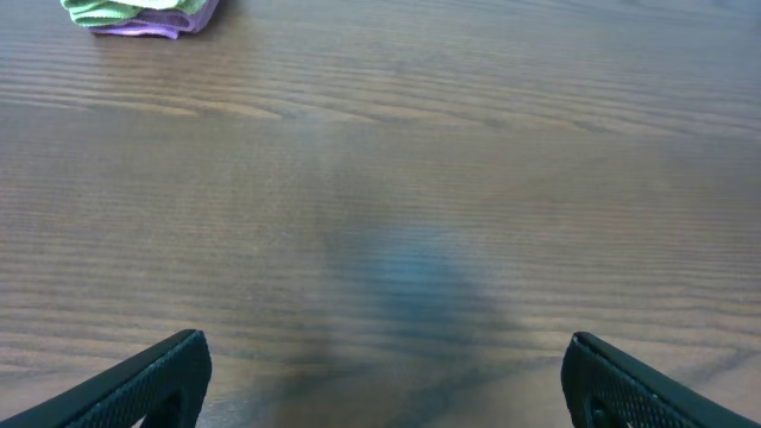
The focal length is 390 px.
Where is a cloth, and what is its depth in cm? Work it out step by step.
Location: (157, 23)
Edges: (98, 33), (210, 16)
Span in pixels = sqrt((210 - 98)^2 + (33 - 16)^2) = 113 px
True span: about 9.3 cm
Depth = focal length * true span / span in pixels = 390 * 9.3 / 113 = 32.1 cm
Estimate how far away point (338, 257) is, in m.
0.23
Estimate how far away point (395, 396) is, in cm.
18.9
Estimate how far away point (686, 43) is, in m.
0.43
